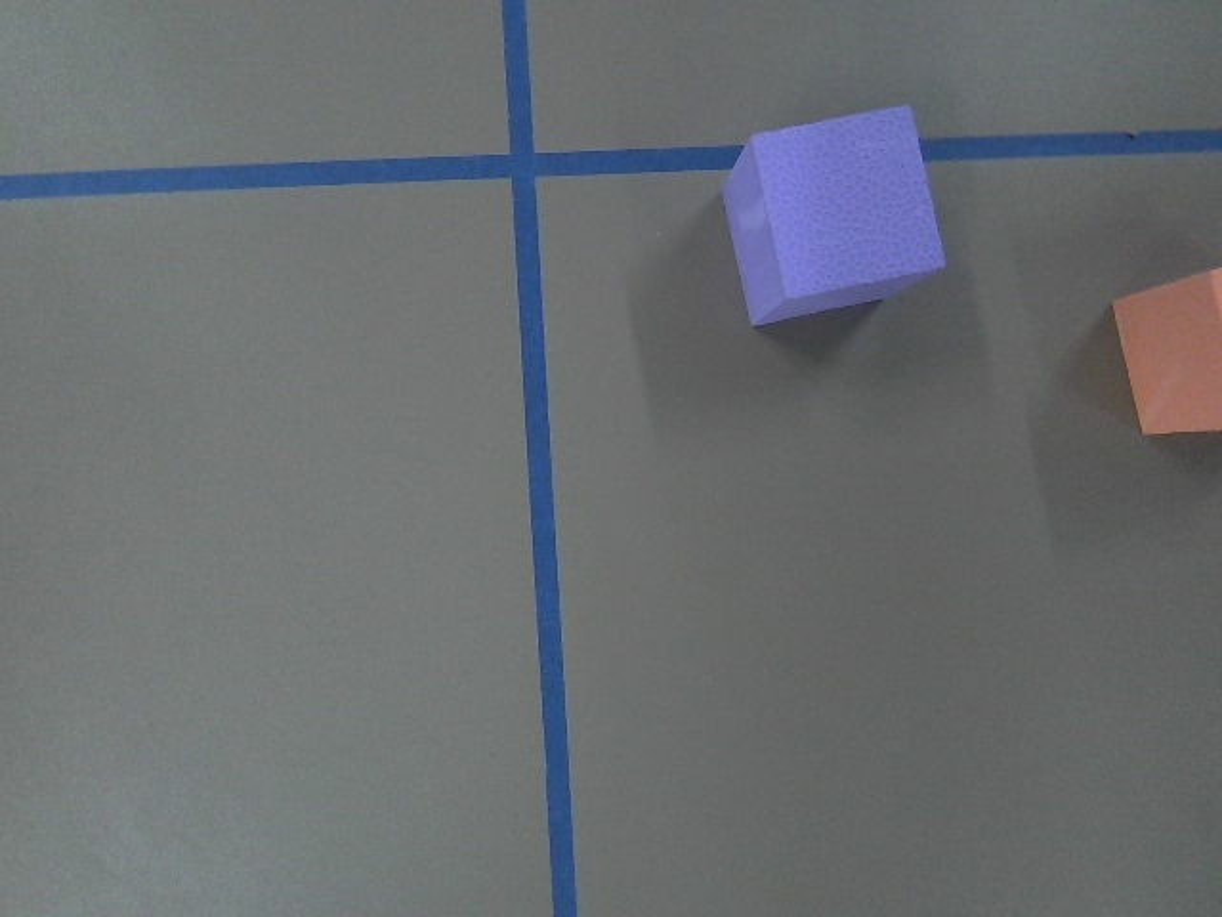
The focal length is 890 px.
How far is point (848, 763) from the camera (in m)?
0.377
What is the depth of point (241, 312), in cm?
36.8
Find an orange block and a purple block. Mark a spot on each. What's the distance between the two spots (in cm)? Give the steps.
Orange block: pixel (1169, 354), depth ~ 35.7 cm
Purple block: pixel (837, 214), depth ~ 32.1 cm
Offset across the image ~ 15.1 cm
Depth offset = 35.7 - 32.1 = 3.6 cm
Total distance = sqrt(offset across the image**2 + depth offset**2) = sqrt(15.1**2 + 3.6**2) = 15.5 cm
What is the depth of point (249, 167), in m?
0.368
